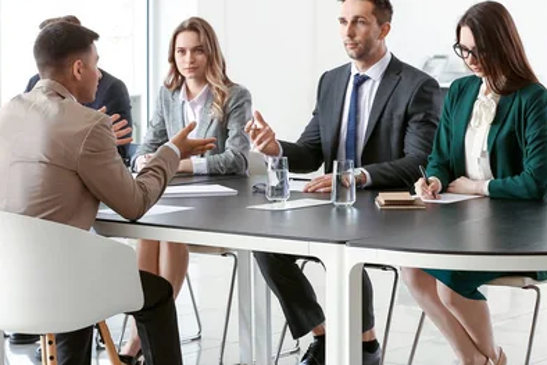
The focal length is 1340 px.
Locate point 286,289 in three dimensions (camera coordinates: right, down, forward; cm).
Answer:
(5, 37, 468)

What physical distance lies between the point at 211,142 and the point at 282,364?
122cm

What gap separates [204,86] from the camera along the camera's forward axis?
197 inches

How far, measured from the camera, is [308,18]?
34.5 ft

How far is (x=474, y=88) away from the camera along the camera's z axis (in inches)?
174

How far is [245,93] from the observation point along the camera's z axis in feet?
16.3

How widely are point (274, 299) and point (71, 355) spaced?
2342mm

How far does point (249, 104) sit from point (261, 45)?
5.07 meters

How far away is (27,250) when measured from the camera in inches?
135

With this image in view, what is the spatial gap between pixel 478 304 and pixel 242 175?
1.06m

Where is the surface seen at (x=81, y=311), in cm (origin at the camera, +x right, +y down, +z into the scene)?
(-50, 34, 350)

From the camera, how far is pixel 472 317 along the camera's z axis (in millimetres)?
4240

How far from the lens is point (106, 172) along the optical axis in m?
3.58

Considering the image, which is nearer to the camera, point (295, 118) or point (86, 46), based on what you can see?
point (86, 46)

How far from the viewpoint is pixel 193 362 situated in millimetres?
5028

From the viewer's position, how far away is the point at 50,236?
3.42m

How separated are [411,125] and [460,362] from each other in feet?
2.85

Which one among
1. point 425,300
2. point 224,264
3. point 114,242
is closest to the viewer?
point 114,242

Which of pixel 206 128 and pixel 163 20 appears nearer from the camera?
pixel 206 128

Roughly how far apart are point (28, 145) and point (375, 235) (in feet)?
3.19

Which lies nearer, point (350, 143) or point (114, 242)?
point (114, 242)

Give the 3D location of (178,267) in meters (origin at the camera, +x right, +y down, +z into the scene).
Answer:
(-0.34, 0.30, 4.83)

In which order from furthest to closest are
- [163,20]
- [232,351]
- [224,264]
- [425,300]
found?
1. [163,20]
2. [224,264]
3. [232,351]
4. [425,300]
